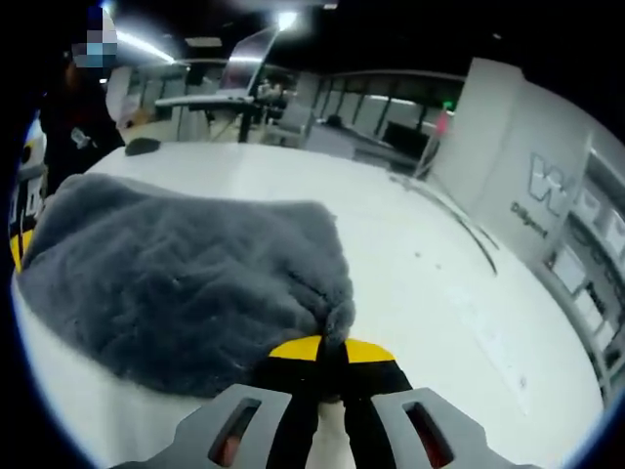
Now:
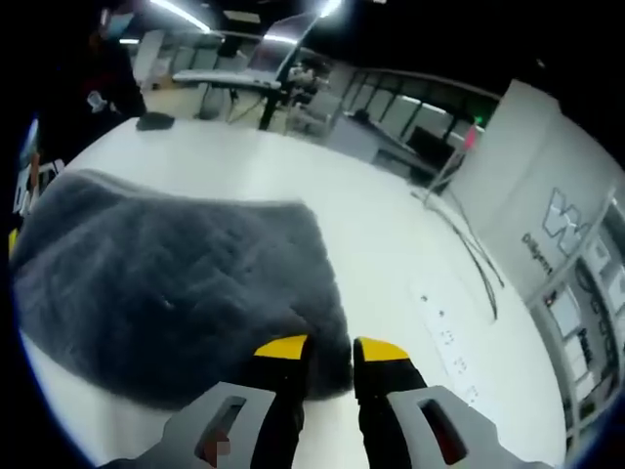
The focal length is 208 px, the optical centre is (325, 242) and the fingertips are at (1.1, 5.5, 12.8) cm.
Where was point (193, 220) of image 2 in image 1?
[208, 213]
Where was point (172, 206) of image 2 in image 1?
[189, 202]
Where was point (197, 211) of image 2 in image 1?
[213, 206]
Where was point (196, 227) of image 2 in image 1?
[210, 219]
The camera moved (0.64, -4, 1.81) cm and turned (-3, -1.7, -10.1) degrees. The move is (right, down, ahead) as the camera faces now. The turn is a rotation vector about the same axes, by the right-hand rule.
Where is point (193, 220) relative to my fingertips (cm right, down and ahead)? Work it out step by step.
Match in image 1: (208, 213)
Lens distortion: too large to triangulate
Estimated depth: about 13.9 cm
Right of the camera: about -10.3 cm
Down from the camera: about -1.8 cm
From the fingertips = (right, down, depth) - fingertips = (-10.3, -1.8, 13.9) - (1.1, 5.5, 12.8) = (-11.4, -7.3, 1.1) cm
If I closed now, would that point be between the fingertips? no
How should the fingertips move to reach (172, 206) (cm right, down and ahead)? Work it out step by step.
Match in image 1: (189, 202)
Lens distortion: too large to triangulate
Estimated depth: about 13.6 cm
Right of the camera: about -12.7 cm
Down from the camera: about -3.0 cm
From the fingertips = (right, down, depth) - fingertips = (-12.7, -3.0, 13.6) - (1.1, 5.5, 12.8) = (-13.8, -8.5, 0.8) cm
If I closed now, would that point be between the fingertips? no
